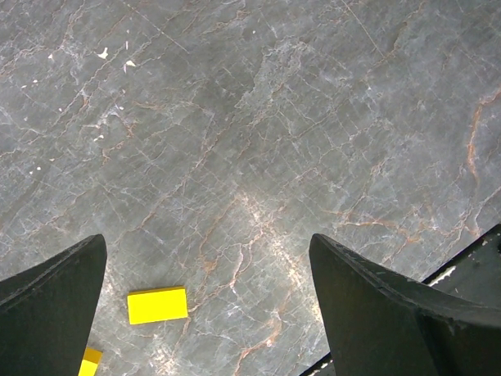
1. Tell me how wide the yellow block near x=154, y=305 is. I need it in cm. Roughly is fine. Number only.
3
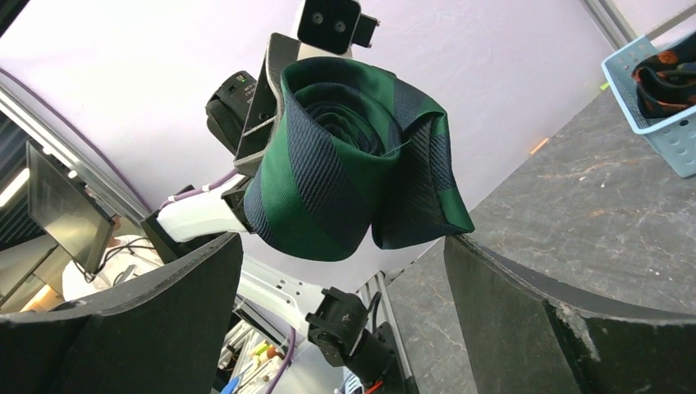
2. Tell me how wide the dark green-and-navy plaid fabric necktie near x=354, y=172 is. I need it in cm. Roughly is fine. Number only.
8
